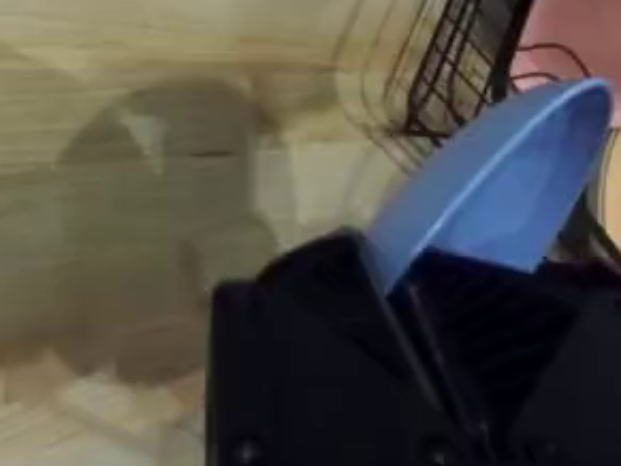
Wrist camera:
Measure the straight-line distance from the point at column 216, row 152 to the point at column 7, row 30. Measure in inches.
5.4 in

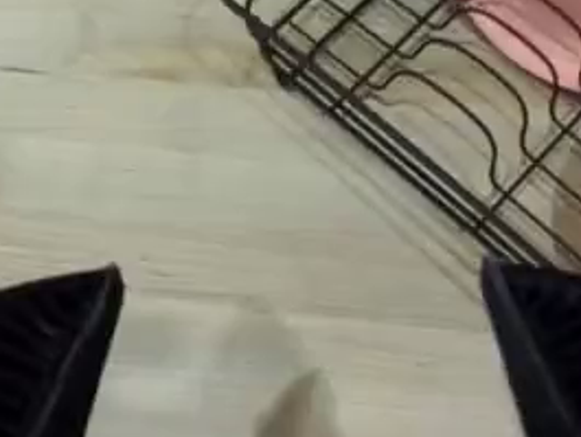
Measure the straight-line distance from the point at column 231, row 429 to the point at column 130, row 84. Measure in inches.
8.7 in

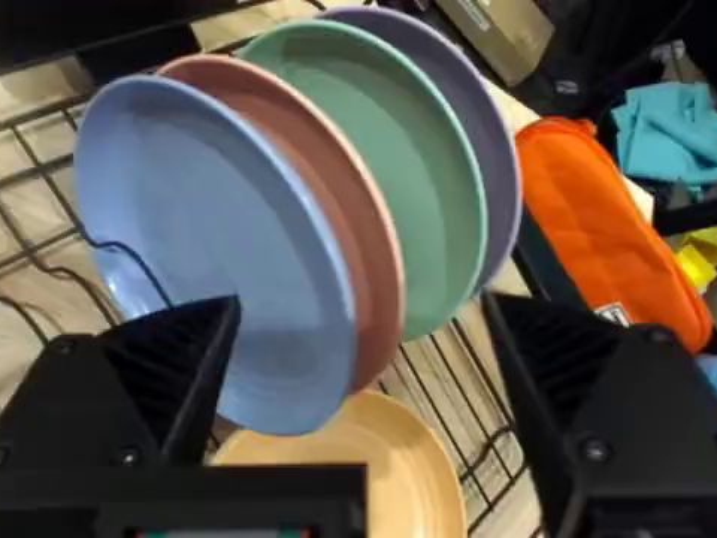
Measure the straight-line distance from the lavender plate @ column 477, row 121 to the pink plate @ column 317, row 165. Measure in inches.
3.1 in

